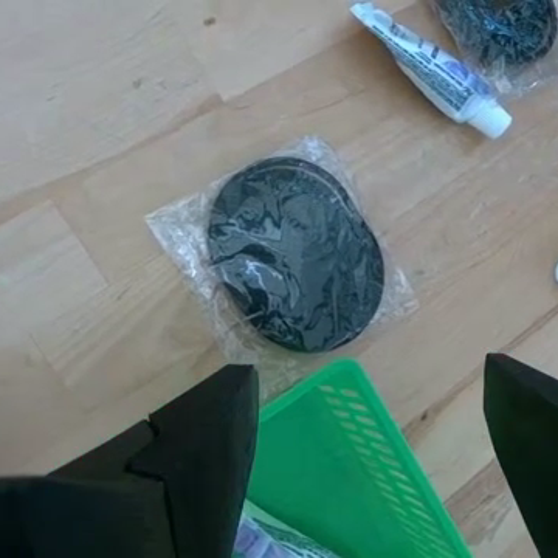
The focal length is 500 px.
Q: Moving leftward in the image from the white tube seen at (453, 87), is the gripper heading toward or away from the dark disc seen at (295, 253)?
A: toward
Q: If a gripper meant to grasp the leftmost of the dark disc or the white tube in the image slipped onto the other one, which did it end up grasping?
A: the white tube
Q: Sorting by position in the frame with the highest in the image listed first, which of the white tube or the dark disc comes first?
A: the white tube
